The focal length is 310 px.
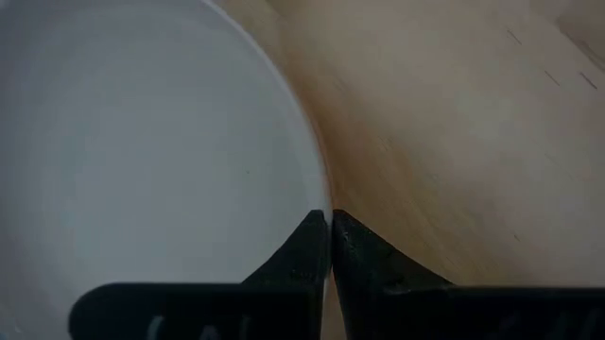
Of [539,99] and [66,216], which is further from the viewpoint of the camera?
[66,216]

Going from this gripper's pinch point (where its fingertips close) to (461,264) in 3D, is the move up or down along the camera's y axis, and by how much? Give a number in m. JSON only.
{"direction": "down", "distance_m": 0.025}

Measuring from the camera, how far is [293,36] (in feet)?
0.54

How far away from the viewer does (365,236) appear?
0.269 ft

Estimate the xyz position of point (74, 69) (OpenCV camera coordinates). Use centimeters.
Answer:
(-11.2, -5.0, 14.7)

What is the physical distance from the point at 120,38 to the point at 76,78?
3.3 centimetres

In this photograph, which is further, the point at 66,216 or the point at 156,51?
the point at 66,216

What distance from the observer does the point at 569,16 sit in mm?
130

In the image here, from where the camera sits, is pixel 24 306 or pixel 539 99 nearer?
pixel 539 99

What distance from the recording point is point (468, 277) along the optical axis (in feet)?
0.48

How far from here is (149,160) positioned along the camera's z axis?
0.15m

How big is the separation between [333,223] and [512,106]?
106 mm

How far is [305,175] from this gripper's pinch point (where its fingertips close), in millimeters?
27

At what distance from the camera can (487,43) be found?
0.14 meters

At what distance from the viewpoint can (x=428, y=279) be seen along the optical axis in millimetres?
61

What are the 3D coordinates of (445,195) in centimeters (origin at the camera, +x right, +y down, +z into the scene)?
(6.8, 1.1, 14.7)

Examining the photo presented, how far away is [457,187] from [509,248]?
0.119ft

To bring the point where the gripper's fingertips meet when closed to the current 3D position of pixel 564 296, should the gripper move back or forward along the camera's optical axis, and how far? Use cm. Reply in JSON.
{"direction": "back", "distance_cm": 7.4}

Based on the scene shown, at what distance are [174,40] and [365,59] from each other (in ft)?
0.30

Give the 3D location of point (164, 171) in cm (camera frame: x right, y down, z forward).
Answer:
(-6.7, -0.1, 14.7)

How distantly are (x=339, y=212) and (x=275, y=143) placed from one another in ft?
0.15

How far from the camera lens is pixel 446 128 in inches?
5.74

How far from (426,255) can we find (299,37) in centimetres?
13.1

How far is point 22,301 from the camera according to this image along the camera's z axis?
0.512 ft

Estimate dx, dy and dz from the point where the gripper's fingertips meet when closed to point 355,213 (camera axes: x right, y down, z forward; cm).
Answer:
(1.7, 0.2, 5.0)
